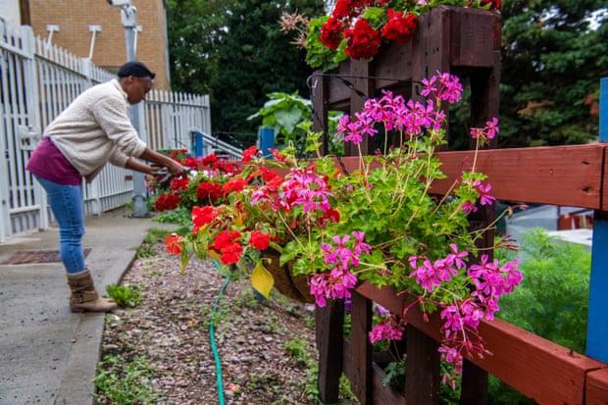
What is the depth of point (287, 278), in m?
1.56
